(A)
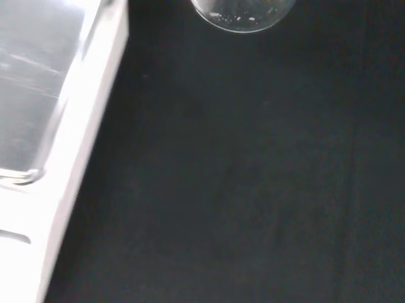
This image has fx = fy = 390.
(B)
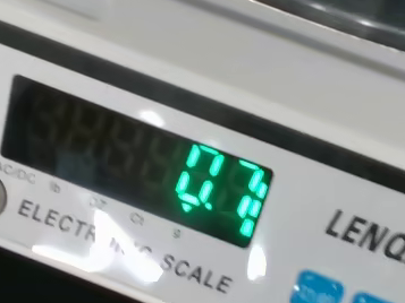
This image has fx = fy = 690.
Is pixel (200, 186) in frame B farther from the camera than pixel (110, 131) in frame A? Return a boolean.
False

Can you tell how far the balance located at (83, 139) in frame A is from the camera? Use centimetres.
24.9 centimeters

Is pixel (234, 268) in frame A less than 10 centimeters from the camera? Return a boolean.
False

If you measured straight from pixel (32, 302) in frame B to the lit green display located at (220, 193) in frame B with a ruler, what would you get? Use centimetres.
8.0 centimeters

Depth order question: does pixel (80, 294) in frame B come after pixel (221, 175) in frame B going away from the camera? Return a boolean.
True

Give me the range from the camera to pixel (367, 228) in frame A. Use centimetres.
32.9 centimeters

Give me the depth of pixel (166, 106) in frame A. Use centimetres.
32.1 centimeters

